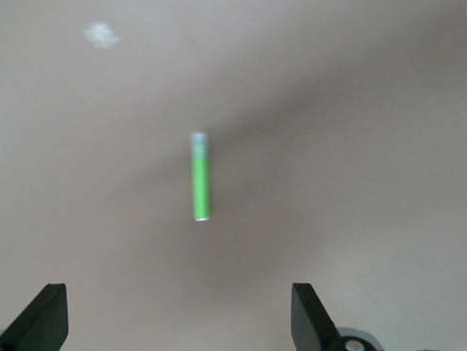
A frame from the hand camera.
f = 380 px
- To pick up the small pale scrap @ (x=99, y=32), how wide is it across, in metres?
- About 0.04 m.
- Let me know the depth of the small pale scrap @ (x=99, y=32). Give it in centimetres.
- About 48 cm.
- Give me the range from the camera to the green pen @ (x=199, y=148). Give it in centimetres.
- About 52 cm.
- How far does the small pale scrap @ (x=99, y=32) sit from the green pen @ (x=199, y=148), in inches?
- About 8 in.
